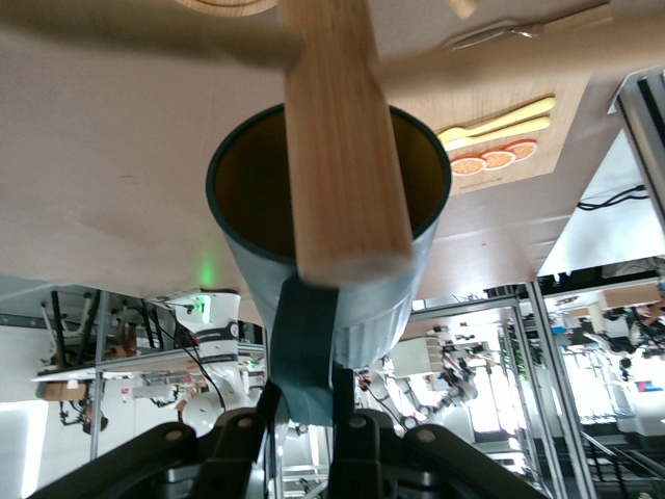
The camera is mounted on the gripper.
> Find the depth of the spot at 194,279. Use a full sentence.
The image puts the spot at 194,279 at a depth of 41.6 inches.
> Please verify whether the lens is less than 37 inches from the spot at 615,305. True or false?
false
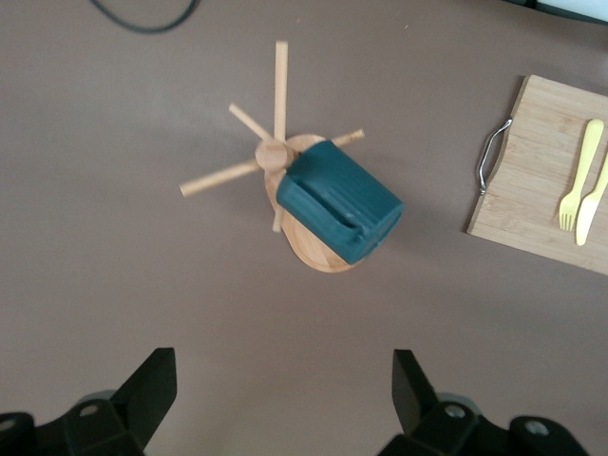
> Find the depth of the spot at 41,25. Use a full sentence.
The image puts the spot at 41,25 at a depth of 21.5 inches.
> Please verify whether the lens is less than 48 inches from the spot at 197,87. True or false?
true
